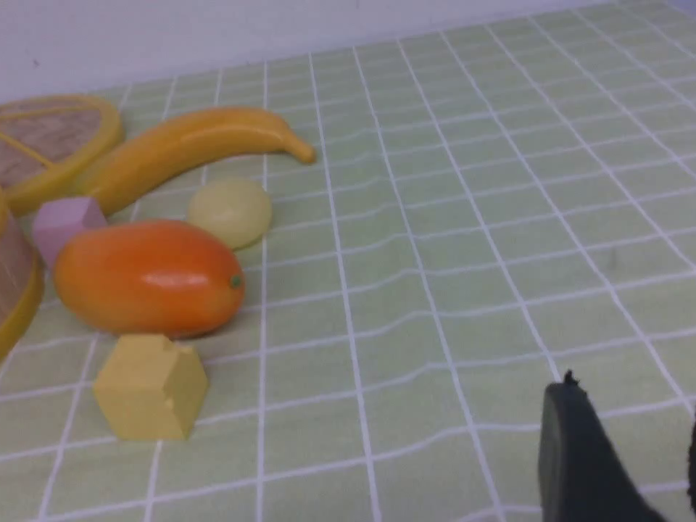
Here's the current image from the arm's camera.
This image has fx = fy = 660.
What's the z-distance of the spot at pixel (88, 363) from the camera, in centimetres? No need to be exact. about 37 cm
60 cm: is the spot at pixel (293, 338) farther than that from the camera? nope
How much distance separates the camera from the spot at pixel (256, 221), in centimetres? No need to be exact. about 44 cm
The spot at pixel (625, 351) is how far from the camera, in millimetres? about 316 mm
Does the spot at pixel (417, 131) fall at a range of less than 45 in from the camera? yep
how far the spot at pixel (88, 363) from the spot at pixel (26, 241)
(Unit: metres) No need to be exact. about 0.12 m
